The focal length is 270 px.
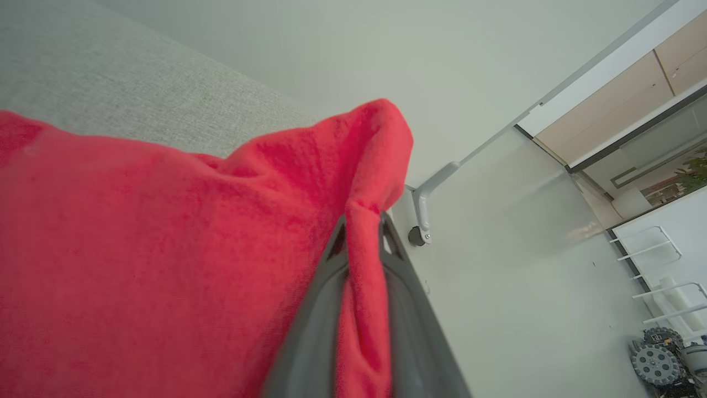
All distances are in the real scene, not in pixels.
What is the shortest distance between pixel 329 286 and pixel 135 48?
276mm

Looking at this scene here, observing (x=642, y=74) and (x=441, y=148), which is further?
(x=642, y=74)

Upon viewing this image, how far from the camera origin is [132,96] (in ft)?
0.63

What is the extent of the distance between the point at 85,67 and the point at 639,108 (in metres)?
4.16

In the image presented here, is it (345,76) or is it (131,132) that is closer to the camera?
(131,132)

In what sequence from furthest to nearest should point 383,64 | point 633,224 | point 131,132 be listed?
point 633,224, point 383,64, point 131,132

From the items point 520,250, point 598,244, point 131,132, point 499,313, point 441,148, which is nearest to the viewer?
point 131,132

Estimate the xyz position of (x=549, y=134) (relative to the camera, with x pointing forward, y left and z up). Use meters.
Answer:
(2.988, -2.184, 0.708)

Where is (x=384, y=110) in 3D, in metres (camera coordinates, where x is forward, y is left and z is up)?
(0.103, -0.012, 0.033)

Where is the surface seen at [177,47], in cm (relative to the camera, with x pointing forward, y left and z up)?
(25.5, 16.9, 14.5)

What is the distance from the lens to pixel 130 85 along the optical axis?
196 mm

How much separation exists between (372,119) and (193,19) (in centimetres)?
57.4

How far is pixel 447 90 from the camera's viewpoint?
2.084ft

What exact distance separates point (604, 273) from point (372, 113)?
9.093ft

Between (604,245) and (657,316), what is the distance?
26.43 inches

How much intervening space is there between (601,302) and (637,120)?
241.6 centimetres

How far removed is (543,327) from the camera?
1.19m

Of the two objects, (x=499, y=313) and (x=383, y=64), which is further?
(x=499, y=313)

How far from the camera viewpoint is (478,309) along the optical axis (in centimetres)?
96.0

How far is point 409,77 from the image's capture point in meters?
0.60

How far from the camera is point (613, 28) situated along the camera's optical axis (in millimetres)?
523

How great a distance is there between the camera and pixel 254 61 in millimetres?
559

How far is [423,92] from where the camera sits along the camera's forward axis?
25.08 inches
